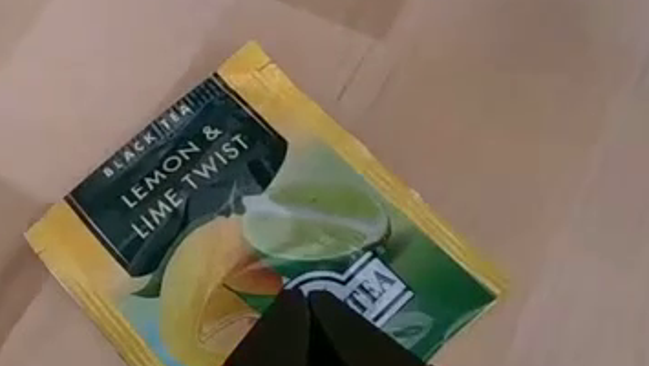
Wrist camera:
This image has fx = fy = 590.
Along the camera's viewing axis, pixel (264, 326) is nine centimetres out.
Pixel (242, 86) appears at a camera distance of twelve centimetres.
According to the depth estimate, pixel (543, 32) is twelve centimetres from the camera.
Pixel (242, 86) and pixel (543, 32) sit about six centimetres from each other.
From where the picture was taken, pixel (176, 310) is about ten centimetres away.
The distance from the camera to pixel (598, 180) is eleven centimetres.
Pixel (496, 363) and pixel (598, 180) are four centimetres apart.
